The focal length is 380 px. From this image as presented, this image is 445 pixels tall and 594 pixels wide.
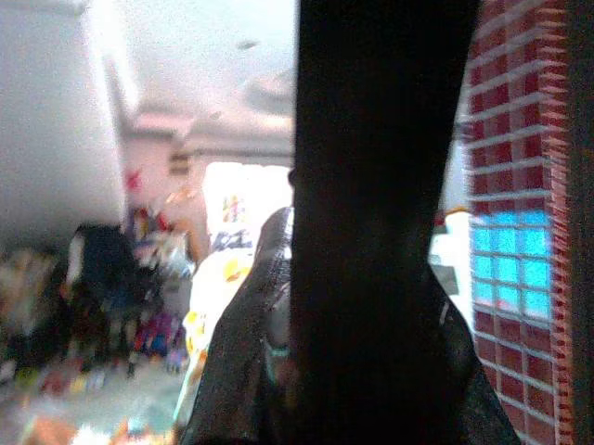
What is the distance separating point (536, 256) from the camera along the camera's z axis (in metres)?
0.608

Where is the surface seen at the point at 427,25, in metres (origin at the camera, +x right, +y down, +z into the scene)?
(0.018, -0.028, 0.054)

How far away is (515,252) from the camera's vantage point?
2.109ft

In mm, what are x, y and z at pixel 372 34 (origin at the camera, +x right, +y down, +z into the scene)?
(11, -27, 54)

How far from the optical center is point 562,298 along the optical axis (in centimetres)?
56.9

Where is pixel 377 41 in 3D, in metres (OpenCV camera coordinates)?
(0.011, -0.026, 0.054)

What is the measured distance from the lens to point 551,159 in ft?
1.930

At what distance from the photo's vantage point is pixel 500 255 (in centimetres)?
67.0

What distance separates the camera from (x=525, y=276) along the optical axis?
0.624 metres

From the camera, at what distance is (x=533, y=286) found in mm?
612

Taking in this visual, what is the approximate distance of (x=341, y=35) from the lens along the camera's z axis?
0.180 feet

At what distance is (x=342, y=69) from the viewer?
0.186 ft
